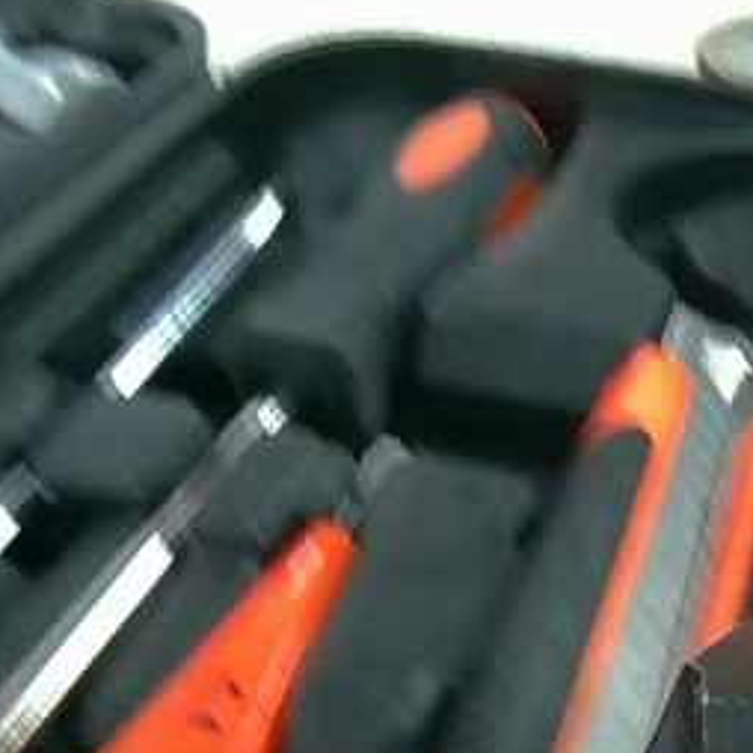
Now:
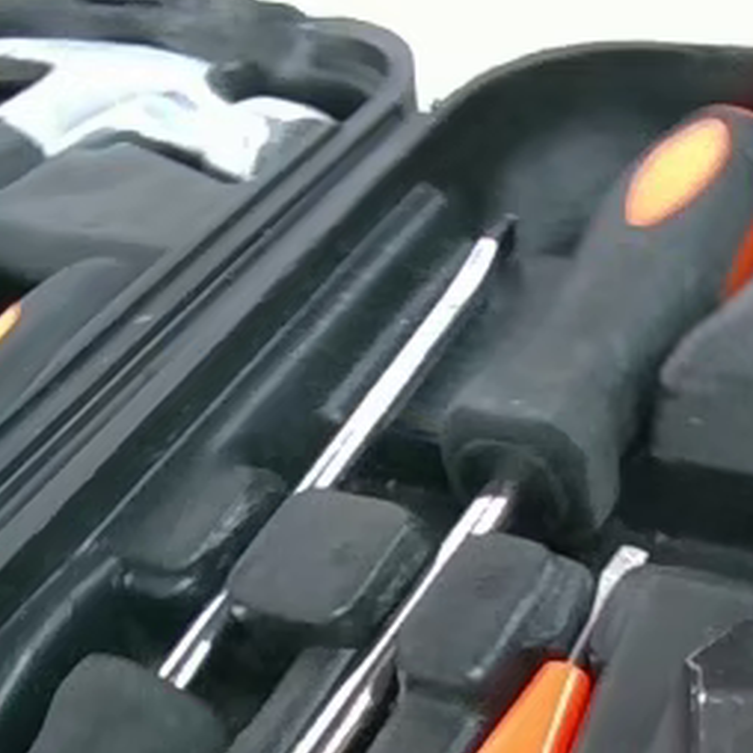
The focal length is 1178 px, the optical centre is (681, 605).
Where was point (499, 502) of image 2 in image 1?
[283, 407]
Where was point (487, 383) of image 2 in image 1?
[271, 312]
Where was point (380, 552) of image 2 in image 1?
[173, 440]
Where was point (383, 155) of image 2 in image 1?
[176, 117]
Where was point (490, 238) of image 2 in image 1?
[274, 193]
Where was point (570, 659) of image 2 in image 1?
[339, 527]
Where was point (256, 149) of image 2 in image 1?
[52, 108]
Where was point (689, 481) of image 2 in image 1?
[445, 398]
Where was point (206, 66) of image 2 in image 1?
out of view
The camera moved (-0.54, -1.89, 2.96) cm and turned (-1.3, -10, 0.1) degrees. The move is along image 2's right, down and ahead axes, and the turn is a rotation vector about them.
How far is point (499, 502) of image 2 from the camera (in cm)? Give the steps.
In image 1: (283, 407)
Lens distortion: small
With the camera's turn undone = (283, 407) rotated by (1.3, 10, -0.1) degrees = (500, 389)
Parallax in y = 389 - 502 = -113 px
Pixels from centre = 389 - 605 = -216 px
Depth = (focal length * move down - pixels from centre * move ahead) / parallax = (1178 * (-1.89) - (-216) * 2.96) / (-113) = (-2226.42 - (-639.36)) / (-113) = -1587.06 / (-113) = 14.0 cm
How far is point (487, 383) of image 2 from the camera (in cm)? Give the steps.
In image 1: (271, 312)
Lens distortion: small
With the camera's turn undone = (271, 312) rotated by (1.3, 10, -0.1) degrees = (488, 297)
Parallax in y = 297 - 383 = -86 px
Pixels from centre = 297 - 605 = -308 px
Depth = (focal length * move down - pixels from centre * move ahead) / parallax = (1178 * (-1.89) - (-308) * 2.96) / (-86) = (-2226.42 - (-911.68)) / (-86) = -1314.74 / (-86) = 15.3 cm
